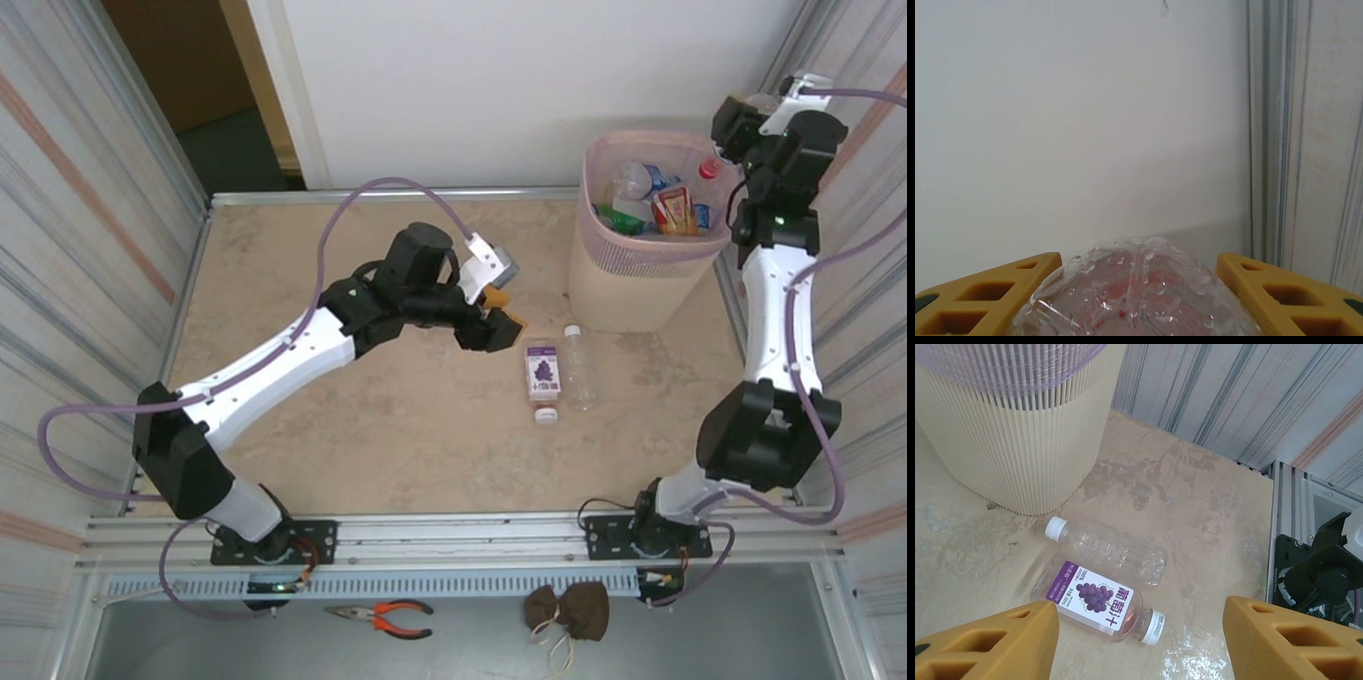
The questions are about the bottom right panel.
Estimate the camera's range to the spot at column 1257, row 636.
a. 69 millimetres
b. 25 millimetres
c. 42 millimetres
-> a. 69 millimetres
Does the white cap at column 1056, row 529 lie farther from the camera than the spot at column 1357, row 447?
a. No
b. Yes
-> a. No
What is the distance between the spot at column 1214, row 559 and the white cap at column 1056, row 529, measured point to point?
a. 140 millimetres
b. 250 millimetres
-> b. 250 millimetres
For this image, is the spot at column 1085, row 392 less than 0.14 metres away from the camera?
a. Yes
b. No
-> b. No
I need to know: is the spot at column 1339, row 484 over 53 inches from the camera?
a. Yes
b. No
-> b. No
